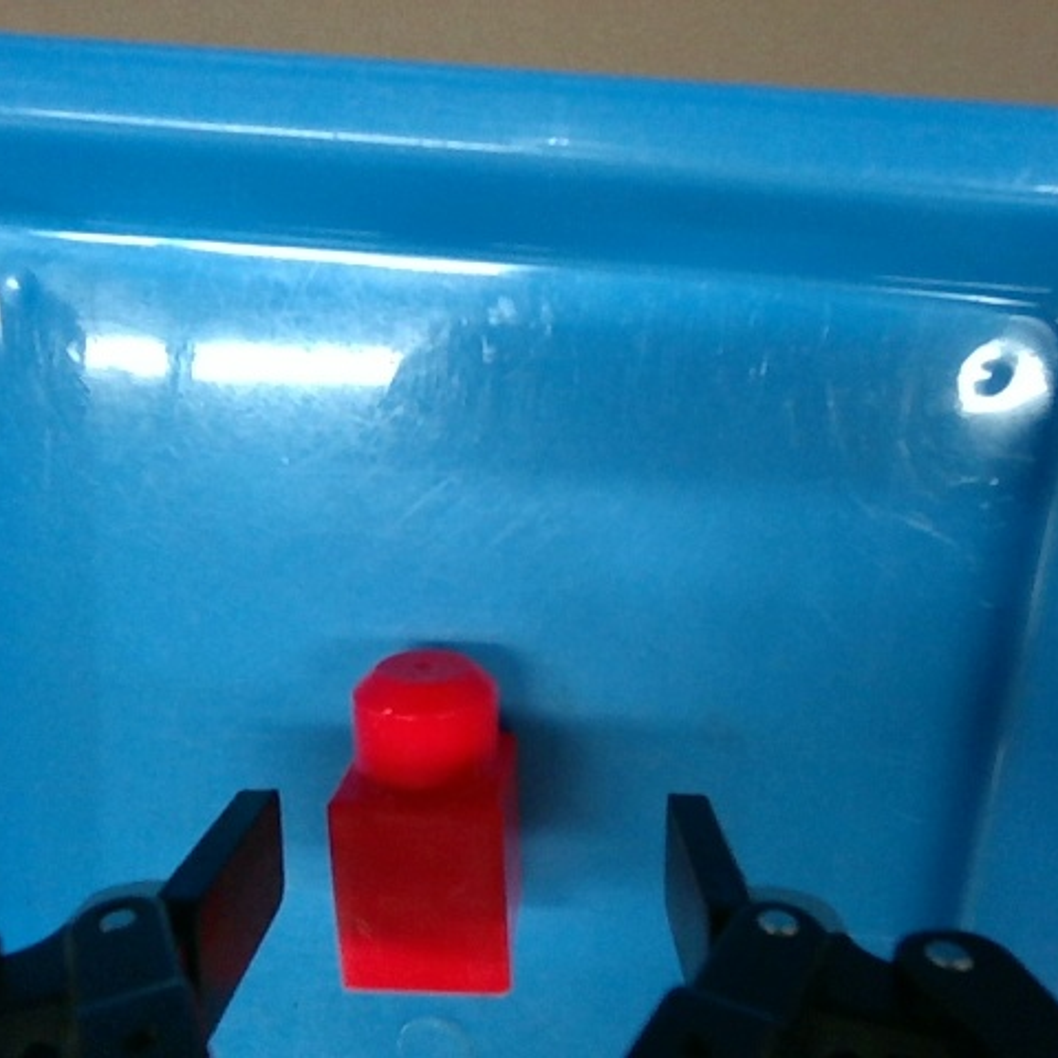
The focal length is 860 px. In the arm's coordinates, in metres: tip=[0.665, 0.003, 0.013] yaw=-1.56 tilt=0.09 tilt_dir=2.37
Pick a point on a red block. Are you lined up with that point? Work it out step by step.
Red block: at (422, 814)
Spot straight below the gripper: (471, 861)
Gap right in the image ≈ -0.007 m
Gap up in the image ≈ 0.017 m
Image right, in the arm's axes = (cos(yaw), sin(yaw)) = (cos(-1.56), sin(-1.56)) = (0.011, -1.000)
Image up, in the arm's axes = (-sin(yaw), cos(yaw)) = (1.000, 0.011)
Move = gap right · image right + gap up · image up = -0.007 · (0.011, -1.000) + 0.017 · (1.000, 0.011) = (0.017, 0.007) m
Goal = tip + move = (0.665, 0.003) + (0.017, 0.007) = (0.682, 0.010) m
Length of the move = √(0.017² + 0.007²) = 0.018 m
Lined up (within 0.02 m)? 0.018 < 0.02, so yes
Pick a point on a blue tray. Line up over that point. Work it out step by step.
Blue tray: at (779, 419)
Spot straight below the gripper: (471, 861)
Gap right in the image ≈ 0.059 m
Gap up in the image ≈ 0.082 m
Image right, in the arm's axes = (cos(yaw), sin(yaw)) = (cos(-1.56), sin(-1.56)) = (0.011, -1.000)
Image up, in the arm's axes = (-sin(yaw), cos(yaw)) = (1.000, 0.011)
Move = gap right · image right + gap up · image up = 0.059 · (0.011, -1.000) + 0.082 · (1.000, 0.011) = (0.083, -0.058) m
Goal = tip + move = (0.665, 0.003) + (0.083, -0.058) = (0.748, -0.055) m
Length of the move = √(0.083² + (-0.058)²) = 0.101 m
Lined up to begin with (within 0.02 m)? 0.101 ≥ 0.02, so no
